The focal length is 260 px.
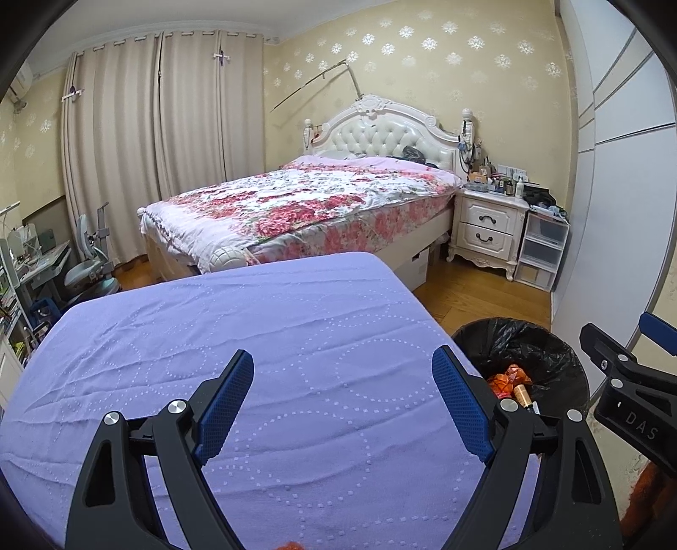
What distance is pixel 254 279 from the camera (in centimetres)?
43.4

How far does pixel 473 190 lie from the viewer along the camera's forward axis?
1586 mm

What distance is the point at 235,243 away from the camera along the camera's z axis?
0.610m

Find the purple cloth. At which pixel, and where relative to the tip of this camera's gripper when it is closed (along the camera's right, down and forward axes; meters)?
(254, 338), offset (-0.109, 0.032, 0.175)

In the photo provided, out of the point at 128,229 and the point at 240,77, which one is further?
the point at 240,77

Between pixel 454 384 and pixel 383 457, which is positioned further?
pixel 383 457

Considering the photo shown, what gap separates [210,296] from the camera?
0.394 metres

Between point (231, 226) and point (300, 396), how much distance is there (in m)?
0.590

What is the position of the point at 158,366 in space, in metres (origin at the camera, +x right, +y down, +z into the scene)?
(-0.230, 0.103, 0.255)

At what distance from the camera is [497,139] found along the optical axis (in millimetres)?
1557

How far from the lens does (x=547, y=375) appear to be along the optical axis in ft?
1.101

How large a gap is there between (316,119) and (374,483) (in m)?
3.179

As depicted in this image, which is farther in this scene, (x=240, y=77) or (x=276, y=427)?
(x=240, y=77)

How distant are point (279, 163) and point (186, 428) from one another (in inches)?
138.77

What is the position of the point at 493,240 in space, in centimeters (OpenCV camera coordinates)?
(103.9, -30.3, 155.4)

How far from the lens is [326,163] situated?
84.38 inches

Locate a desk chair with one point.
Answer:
(91, 262)

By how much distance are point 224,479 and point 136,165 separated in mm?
2879

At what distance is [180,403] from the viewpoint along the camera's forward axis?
67 millimetres
